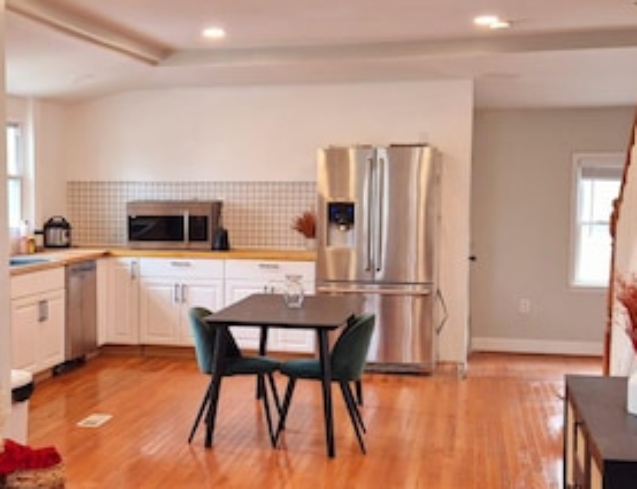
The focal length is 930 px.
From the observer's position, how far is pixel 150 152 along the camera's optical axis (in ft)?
26.6

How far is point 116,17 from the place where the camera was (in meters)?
5.69

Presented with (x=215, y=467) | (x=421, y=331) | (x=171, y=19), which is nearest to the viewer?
(x=215, y=467)

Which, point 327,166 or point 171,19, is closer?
point 171,19

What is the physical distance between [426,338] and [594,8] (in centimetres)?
279

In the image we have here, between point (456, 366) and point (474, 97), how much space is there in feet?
7.34

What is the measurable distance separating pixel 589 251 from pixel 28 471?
6.06 m

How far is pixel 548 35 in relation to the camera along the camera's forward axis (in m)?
6.44

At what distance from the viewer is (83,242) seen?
8.27 meters

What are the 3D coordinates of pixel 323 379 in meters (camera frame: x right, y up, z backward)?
(0.02, -0.73, -4.99)

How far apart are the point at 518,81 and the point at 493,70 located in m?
0.43

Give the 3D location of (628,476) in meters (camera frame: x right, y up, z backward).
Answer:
(0.73, -0.55, -2.28)

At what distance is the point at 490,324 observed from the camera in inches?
341

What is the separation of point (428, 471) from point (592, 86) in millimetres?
3838

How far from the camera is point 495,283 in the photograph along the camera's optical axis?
861 cm

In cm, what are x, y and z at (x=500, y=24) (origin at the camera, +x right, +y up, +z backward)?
(113, 139, -608)

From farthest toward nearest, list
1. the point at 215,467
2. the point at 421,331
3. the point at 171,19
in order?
the point at 421,331 > the point at 171,19 > the point at 215,467

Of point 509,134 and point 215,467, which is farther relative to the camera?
point 509,134

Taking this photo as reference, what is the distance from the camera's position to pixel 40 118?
771 cm

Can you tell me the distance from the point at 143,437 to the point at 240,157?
333cm

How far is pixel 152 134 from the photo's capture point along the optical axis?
8.07 meters

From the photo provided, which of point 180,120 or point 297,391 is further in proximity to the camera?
point 180,120

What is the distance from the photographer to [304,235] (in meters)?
7.83
